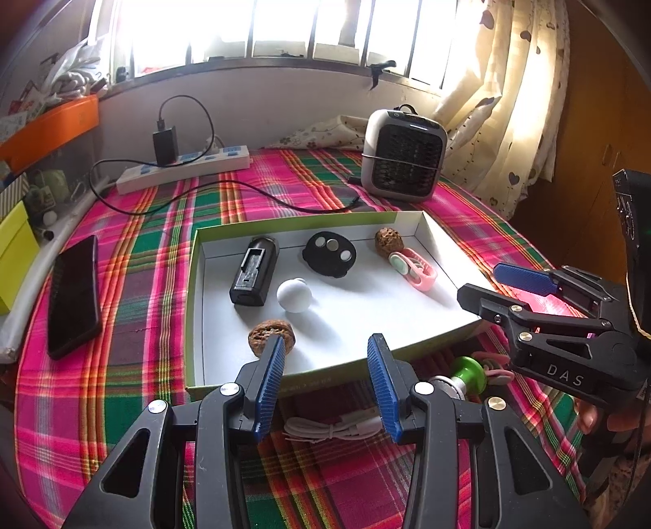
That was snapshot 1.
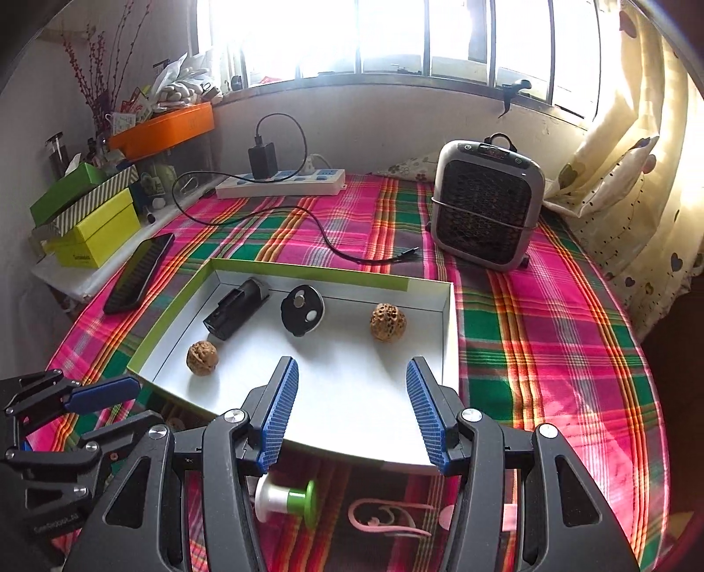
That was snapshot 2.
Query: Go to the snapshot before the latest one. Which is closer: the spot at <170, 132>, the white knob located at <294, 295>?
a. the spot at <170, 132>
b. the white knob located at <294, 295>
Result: b.
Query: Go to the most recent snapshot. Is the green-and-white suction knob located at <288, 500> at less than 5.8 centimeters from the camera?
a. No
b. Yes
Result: a.
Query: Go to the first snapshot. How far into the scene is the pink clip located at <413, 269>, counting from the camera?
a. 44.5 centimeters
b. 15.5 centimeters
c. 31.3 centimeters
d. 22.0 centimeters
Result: d.
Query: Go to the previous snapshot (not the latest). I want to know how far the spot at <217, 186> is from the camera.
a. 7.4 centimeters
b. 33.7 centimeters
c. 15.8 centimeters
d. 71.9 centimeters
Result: b.
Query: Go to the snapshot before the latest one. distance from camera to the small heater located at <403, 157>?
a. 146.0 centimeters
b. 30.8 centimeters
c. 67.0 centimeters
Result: b.
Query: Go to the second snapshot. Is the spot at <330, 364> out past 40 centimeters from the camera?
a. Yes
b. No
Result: b.
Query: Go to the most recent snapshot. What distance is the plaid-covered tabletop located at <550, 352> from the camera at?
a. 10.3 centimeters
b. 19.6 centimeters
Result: b.
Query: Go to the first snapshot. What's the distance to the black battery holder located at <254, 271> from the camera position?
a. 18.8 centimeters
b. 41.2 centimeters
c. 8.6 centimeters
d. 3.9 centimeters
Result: a.
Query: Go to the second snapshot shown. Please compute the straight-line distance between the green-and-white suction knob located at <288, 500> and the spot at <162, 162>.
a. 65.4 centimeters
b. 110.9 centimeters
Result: a.
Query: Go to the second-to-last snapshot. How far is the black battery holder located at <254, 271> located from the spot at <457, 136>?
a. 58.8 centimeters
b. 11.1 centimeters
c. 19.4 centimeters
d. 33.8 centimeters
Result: a.
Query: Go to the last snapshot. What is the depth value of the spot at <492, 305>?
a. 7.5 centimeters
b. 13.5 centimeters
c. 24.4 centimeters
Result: c.
